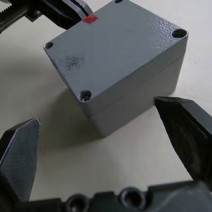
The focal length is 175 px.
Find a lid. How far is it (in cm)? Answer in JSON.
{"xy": [118, 49], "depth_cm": 12.1}
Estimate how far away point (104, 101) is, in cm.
11.8
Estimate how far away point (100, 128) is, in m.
0.139
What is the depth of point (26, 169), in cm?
7.9
